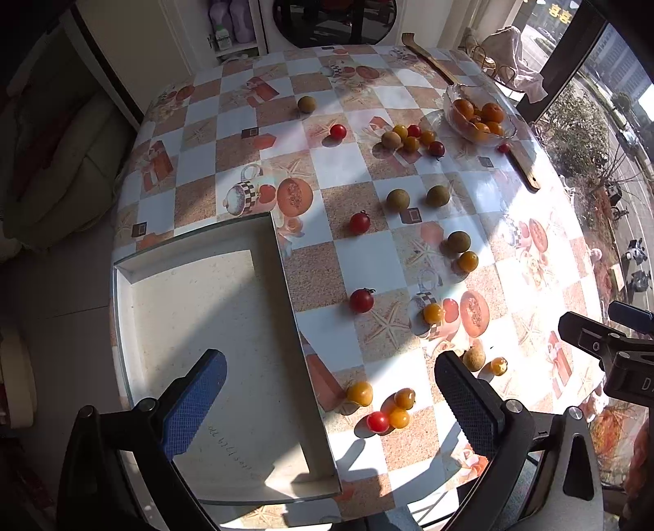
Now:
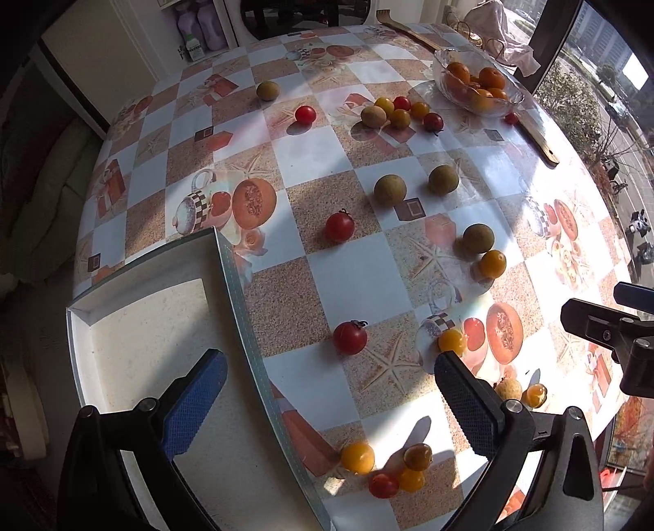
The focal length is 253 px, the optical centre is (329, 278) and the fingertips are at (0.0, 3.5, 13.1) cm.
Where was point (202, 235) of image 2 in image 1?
[256, 217]
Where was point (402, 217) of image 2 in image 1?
[404, 221]
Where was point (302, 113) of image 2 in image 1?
[336, 130]
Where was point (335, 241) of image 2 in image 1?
[356, 233]
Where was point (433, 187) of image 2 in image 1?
[430, 201]
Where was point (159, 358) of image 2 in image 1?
[205, 311]
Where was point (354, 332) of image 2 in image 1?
[365, 296]
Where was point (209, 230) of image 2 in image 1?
[265, 214]
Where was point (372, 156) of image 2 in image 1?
[387, 172]
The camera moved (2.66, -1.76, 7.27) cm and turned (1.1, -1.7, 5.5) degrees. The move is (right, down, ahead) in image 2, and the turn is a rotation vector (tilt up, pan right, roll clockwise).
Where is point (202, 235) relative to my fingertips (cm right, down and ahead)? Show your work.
Same point in image 1: (256, 217)
Lens distortion: too large to triangulate
Estimated depth ≈ 17.0 cm
Right of the camera ≈ -9.5 cm
Down from the camera ≈ -3.2 cm
Offset = (right, down, depth) − fingertips = (-9.5, -3.2, 17.0) − (0.0, 3.5, 13.1) = (-9.5, -6.7, 3.9) cm
Between the fingers? no
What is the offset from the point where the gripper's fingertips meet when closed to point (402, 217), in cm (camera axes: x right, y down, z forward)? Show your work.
Same point in image 1: (404, 221)
Lens distortion: small
Without the rotation = (404, 221) rotated by (-1.1, 1.7, -5.5) degrees = (406, 218)
Shift in x = 406 − 402 = 4 px, too small to triangulate
Estimated depth ≈ 19.9 cm
Right of the camera ≈ 6.0 cm
Down from the camera ≈ -5.1 cm
Offset = (right, down, depth) − fingertips = (6.0, -5.1, 19.9) − (0.0, 3.5, 13.1) = (6.0, -8.6, 6.8) cm
Between the fingers? no
